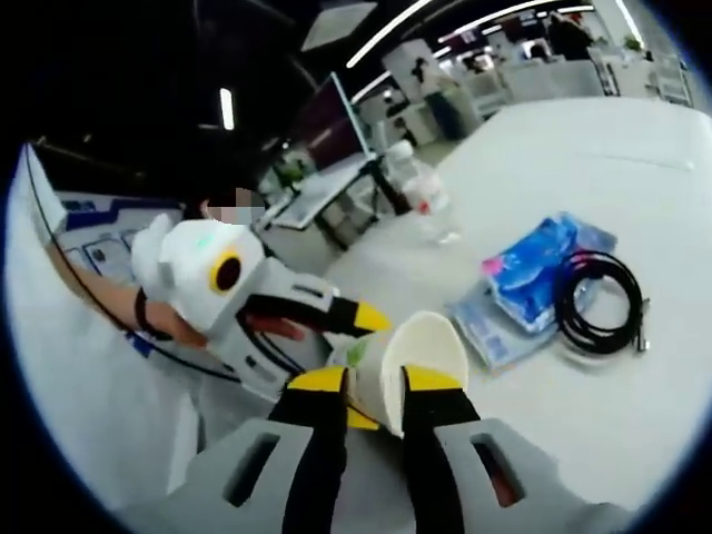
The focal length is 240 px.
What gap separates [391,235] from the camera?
0.509 m

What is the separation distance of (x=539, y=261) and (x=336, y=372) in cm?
22.2

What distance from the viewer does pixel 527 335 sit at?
0.590 feet

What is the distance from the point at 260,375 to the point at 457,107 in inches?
140.54

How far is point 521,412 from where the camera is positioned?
0.138 metres

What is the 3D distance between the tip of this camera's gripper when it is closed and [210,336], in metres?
0.115

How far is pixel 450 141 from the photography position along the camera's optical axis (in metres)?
3.151

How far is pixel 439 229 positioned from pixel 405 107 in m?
4.505

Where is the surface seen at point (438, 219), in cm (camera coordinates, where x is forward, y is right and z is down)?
(34.7, 11.2, -6.4)

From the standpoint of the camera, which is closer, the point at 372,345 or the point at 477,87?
the point at 372,345

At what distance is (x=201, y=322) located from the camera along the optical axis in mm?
116

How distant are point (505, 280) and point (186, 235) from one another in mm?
268

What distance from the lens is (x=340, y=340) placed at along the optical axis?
34.7cm

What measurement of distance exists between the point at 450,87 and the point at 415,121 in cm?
106.2

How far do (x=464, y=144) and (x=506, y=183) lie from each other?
39.4 centimetres

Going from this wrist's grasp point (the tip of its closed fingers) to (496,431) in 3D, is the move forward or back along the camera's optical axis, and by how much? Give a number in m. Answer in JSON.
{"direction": "back", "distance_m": 0.082}

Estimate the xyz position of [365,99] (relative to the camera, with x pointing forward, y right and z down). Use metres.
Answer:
(4.054, -0.003, -3.345)

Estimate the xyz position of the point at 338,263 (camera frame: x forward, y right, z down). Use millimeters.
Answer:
(560, -64, 4)

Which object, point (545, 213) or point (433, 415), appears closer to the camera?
point (433, 415)

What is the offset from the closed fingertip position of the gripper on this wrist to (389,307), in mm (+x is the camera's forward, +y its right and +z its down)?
(217, 25, 13)

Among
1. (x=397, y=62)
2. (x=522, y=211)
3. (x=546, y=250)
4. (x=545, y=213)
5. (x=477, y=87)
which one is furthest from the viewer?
(x=397, y=62)

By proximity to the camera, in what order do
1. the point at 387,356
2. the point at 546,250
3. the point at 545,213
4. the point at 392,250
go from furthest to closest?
the point at 392,250, the point at 545,213, the point at 546,250, the point at 387,356

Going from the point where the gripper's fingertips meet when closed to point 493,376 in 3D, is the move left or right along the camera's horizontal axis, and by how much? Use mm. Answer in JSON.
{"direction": "right", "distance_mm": 110}

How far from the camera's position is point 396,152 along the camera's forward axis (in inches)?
12.02

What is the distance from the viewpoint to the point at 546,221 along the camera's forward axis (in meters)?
0.231

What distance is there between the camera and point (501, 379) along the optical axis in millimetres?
173

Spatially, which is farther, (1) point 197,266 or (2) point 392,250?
(2) point 392,250
